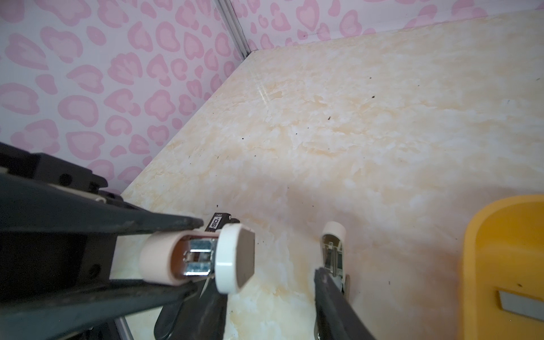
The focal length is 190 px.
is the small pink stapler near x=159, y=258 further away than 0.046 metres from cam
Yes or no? Yes
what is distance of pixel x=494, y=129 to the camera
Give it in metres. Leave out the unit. 0.231
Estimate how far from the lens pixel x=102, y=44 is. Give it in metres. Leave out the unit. 0.470
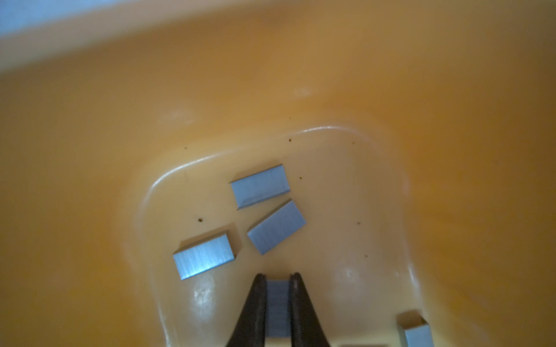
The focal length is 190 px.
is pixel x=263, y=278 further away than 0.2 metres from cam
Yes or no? No
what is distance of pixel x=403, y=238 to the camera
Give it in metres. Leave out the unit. 0.095
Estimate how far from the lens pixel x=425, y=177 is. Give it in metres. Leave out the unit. 0.086
